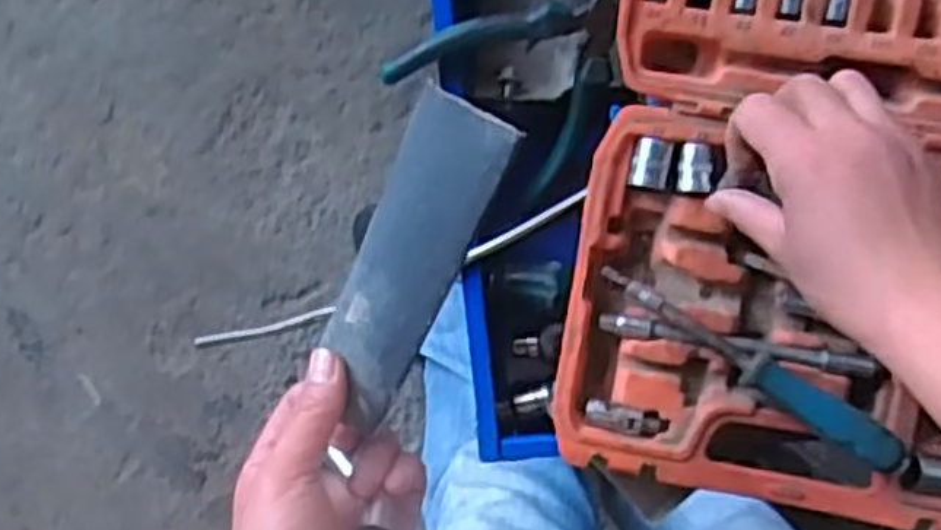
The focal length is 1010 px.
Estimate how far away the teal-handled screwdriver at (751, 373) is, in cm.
50.8
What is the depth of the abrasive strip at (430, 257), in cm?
40.3
